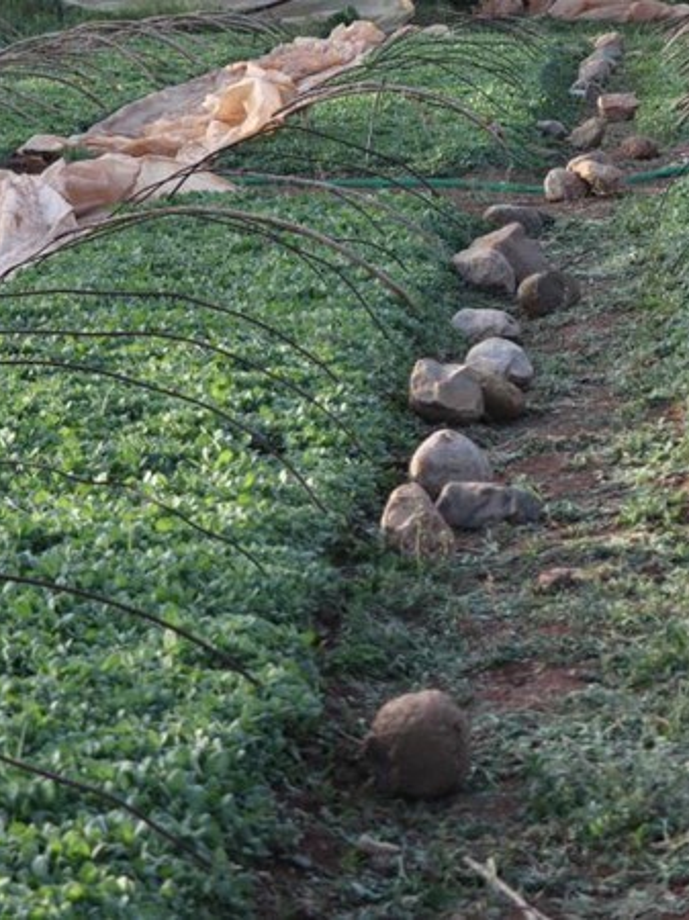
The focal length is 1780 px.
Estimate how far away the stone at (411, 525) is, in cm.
688.3
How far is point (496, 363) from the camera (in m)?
9.125
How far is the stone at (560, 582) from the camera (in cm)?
663.7
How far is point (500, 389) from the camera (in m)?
8.719
